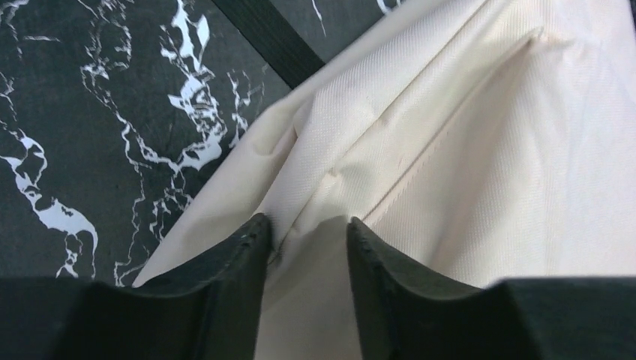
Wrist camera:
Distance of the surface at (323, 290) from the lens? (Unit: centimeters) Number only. 15.4
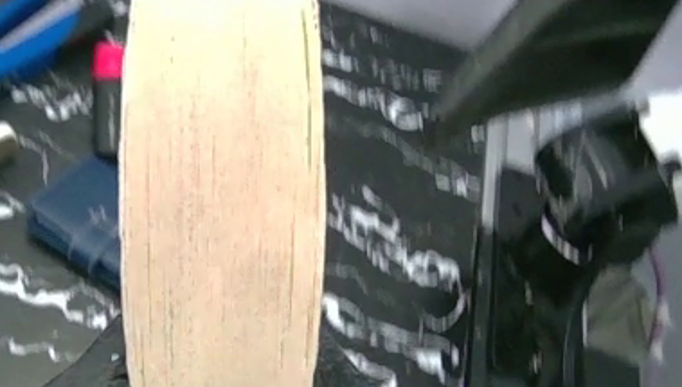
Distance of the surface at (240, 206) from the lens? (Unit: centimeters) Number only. 9.5
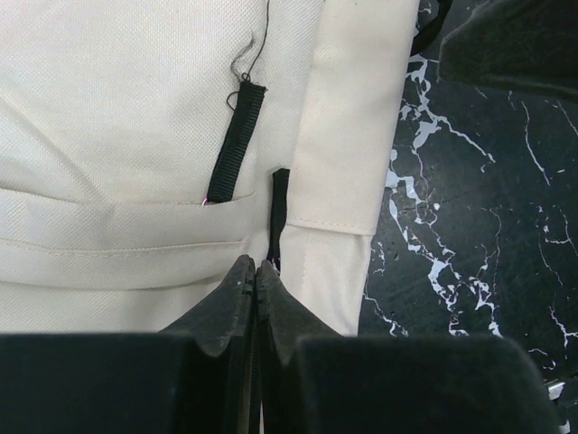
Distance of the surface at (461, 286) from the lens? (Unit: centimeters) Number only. 25.5
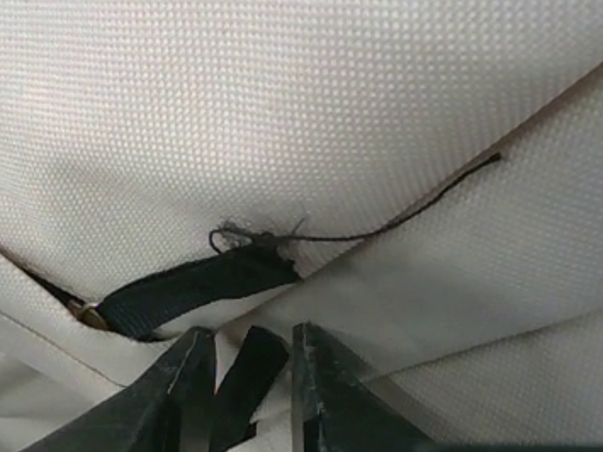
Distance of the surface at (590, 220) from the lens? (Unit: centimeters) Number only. 9.2
